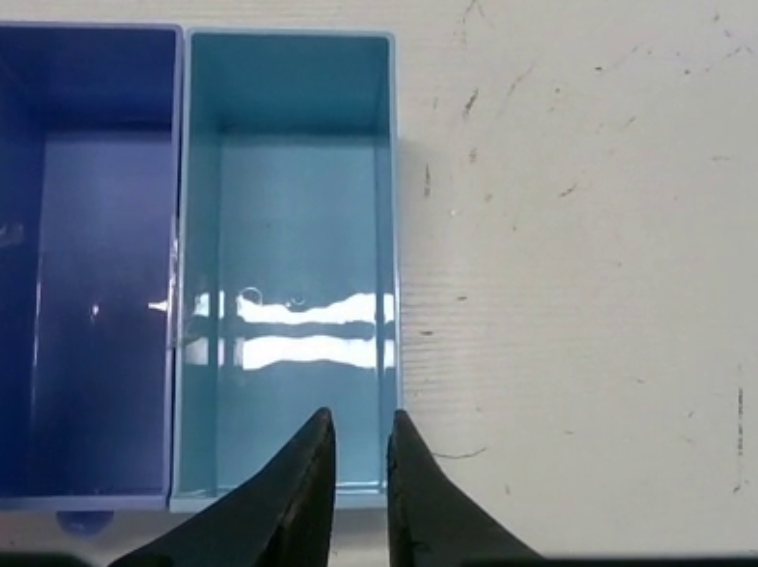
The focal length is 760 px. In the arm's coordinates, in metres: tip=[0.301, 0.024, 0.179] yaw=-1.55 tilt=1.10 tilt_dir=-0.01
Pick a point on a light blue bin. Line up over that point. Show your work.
Light blue bin: at (286, 161)
Going straight down, the gripper lands at: (349, 469)
Gap right in the picture ~ -0.030 m
Gap up in the picture ~ 0.132 m
Picture right, in the arm's axes = (cos(yaw), sin(yaw)) = (cos(-1.55), sin(-1.55)) = (0.021, -1.000)
Picture up, in the arm's axes = (-sin(yaw), cos(yaw)) = (1.000, 0.021)
Move = gap right * picture right + gap up * picture up = -0.030 * (0.021, -1.000) + 0.132 * (1.000, 0.021) = (0.131, 0.033) m
New position = tip + move = (0.301, 0.024) + (0.131, 0.033) = (0.432, 0.057) m
Length of the move = sqrt(0.131**2 + 0.033**2) = 0.135 m
Lined up already (within 0.02 m)? 0.135 >= 0.02, so no
